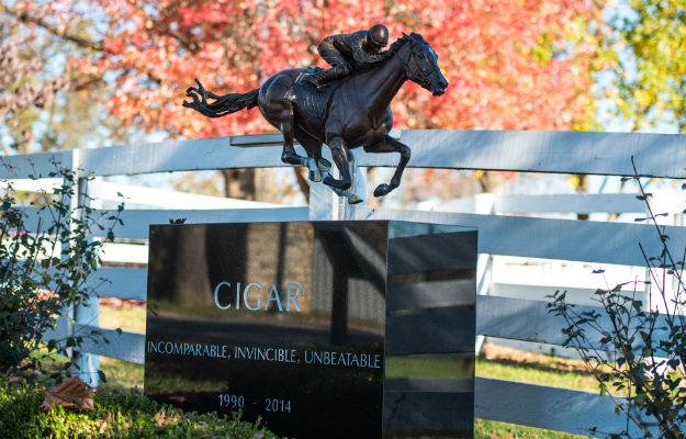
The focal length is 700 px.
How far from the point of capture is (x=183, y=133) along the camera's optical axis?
10.5 meters

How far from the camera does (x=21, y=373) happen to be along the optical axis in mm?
6141

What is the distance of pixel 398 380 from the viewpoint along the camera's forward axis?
12.2ft

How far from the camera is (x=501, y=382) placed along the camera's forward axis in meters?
4.80

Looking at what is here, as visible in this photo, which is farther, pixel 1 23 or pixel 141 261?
pixel 1 23

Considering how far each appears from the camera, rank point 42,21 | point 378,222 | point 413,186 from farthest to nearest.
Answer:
point 413,186
point 42,21
point 378,222

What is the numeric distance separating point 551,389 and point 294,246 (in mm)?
1999

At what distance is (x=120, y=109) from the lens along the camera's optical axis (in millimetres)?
11133

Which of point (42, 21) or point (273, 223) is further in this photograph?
point (42, 21)

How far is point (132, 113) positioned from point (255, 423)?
318 inches

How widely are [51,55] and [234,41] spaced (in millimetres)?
5801

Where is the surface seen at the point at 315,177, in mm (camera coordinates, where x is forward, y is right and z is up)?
(4254, -168, 258)

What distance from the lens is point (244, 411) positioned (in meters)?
4.24

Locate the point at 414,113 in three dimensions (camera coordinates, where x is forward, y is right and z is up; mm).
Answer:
(11312, 1160, 1722)

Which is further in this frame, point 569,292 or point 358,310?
point 569,292

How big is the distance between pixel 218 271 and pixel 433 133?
6.24ft

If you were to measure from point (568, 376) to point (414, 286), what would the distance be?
505 cm

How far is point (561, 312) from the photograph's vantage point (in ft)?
14.0

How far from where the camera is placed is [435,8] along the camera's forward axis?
1009cm

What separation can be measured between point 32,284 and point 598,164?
4012mm

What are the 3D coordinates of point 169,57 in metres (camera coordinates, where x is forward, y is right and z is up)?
(10.42, -2.60, 2.42)

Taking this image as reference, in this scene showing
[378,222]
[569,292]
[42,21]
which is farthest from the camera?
[42,21]

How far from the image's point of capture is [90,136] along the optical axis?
19.7 m
